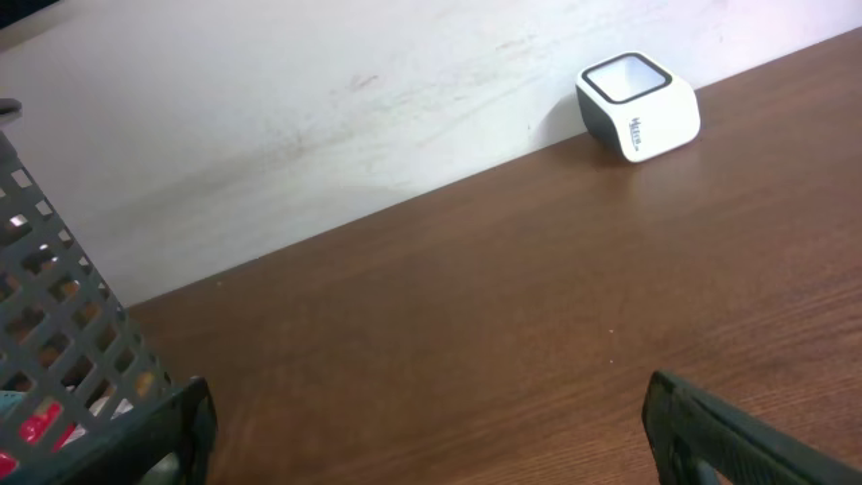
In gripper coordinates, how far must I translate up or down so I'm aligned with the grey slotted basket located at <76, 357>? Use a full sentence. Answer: In the end effector's frame, the vertical correction needed to align with the grey slotted basket located at <76, 357> is 5 in down.
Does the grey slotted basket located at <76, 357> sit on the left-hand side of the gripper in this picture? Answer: yes
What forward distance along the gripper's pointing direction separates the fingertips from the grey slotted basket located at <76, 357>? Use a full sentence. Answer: The approach-axis offset between the TCP and the grey slotted basket located at <76, 357> is 6 in.
